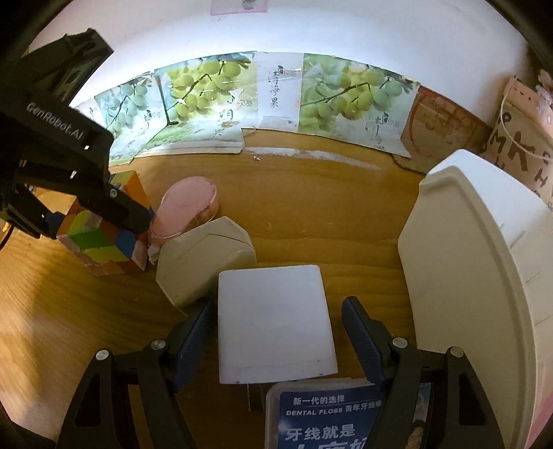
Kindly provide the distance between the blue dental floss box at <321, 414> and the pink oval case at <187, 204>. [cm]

The distance is about 15.4 centimeters.

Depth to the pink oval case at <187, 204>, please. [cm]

I'd say 14.7 centimeters.

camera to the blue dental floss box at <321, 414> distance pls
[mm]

Its depth is about 63 millimeters.

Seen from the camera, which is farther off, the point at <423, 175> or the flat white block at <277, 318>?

The point at <423, 175> is further.

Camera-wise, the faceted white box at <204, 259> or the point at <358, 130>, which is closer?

The faceted white box at <204, 259>, I think.

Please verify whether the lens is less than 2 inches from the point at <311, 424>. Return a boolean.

False

